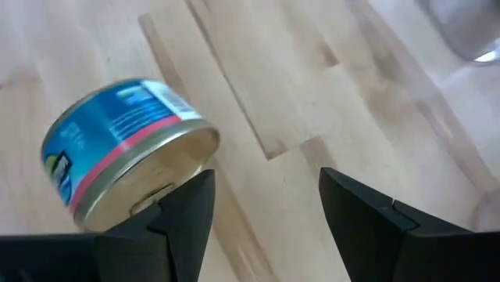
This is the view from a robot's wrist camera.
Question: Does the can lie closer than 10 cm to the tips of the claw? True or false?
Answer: True.

